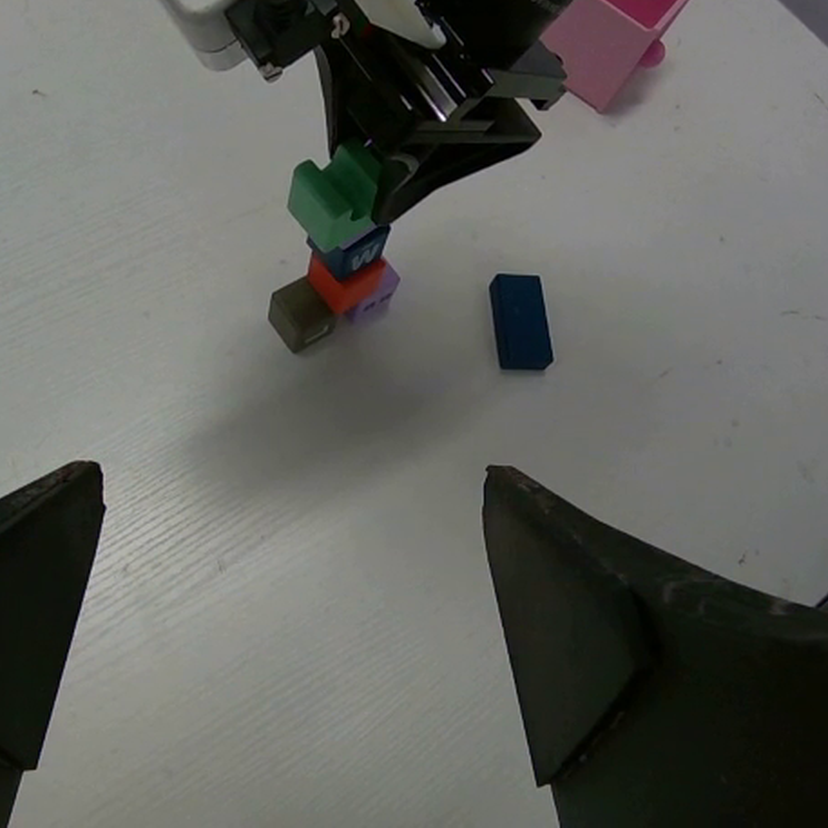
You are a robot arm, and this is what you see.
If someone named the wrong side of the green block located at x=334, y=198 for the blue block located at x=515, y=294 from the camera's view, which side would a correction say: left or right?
right

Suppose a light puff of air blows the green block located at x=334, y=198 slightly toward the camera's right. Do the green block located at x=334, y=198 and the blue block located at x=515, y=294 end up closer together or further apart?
closer together

